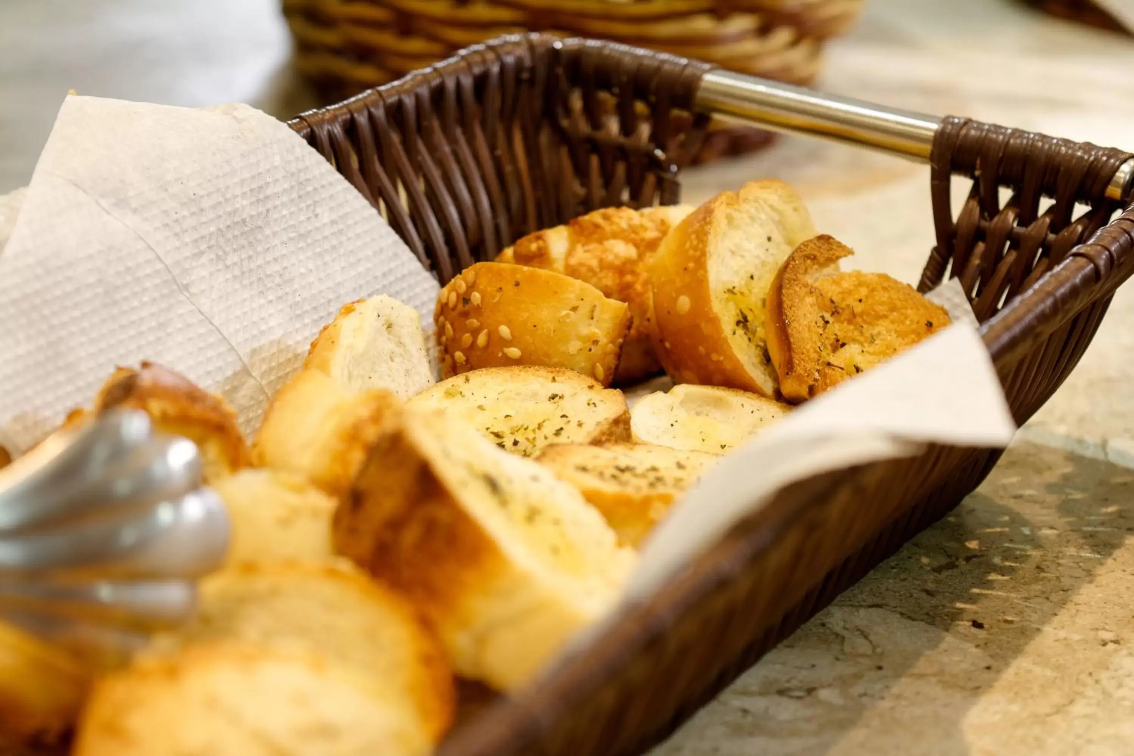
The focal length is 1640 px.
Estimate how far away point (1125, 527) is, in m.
0.59
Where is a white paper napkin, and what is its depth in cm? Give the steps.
Pixel: (844, 436)
Opposite edges: (626, 593), (990, 358)
Span in the image = sqrt((990 - 626)^2 + (593 - 358)^2) = 433 px
Actual span: about 11.3 cm
Distance = focal length * actual span / span in the image = 1640 * 11.3 / 433 = 42.8 cm
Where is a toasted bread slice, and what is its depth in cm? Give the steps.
Pixel: (481, 545)
Opposite edges: (367, 459), (587, 625)
Span in the image = sqrt((587 - 367)^2 + (625 - 459)^2) = 276 px
Actual span: about 7.6 cm
Distance = focal length * actual span / span in the image = 1640 * 7.6 / 276 = 45.2 cm
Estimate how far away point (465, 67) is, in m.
0.70
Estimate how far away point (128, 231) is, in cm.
57.9
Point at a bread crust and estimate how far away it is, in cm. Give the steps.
Pixel: (527, 322)
Opposite edges: (434, 313), (627, 329)
Span in the image = sqrt((627 - 434)^2 + (329 - 313)^2) = 194 px
Actual span: about 7.5 cm
Distance = focal length * actual span / span in the image = 1640 * 7.5 / 194 = 63.4 cm
